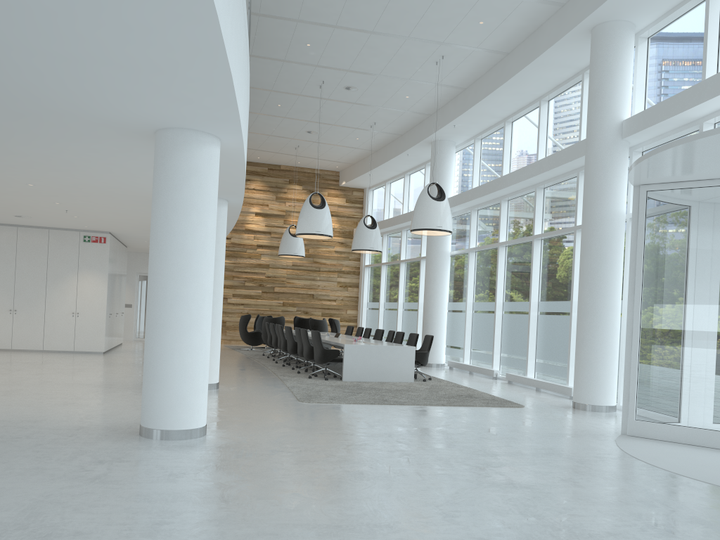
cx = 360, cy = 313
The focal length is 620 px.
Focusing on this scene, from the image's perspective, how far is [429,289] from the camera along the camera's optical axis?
16.9 meters

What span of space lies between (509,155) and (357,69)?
4100 millimetres

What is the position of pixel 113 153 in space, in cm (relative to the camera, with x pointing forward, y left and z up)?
(740, 293, 189)

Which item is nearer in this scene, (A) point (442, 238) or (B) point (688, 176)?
(B) point (688, 176)

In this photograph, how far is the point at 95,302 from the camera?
15.7 m

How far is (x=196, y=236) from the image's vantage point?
626 centimetres

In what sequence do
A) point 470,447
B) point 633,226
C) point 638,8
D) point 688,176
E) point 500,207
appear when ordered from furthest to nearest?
point 500,207, point 638,8, point 633,226, point 688,176, point 470,447

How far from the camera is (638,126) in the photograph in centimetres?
939

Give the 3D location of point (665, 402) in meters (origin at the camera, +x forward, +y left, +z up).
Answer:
(7.54, -3.69, -1.08)

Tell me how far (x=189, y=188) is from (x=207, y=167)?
30cm

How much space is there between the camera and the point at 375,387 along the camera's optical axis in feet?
37.7

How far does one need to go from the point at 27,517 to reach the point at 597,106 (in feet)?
31.3

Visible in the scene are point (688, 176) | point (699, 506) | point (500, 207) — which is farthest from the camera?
point (500, 207)

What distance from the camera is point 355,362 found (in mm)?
12251

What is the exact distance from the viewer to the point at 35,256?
50.4 feet

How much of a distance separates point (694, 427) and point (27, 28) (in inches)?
300

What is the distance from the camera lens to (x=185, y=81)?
490 cm

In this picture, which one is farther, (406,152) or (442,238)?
(406,152)

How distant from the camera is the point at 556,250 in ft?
41.5

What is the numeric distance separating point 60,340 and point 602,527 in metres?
14.5

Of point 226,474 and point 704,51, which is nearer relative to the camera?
point 226,474

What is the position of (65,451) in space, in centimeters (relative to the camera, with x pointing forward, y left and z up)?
(552, 261, -123)

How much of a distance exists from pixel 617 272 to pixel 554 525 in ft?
21.6
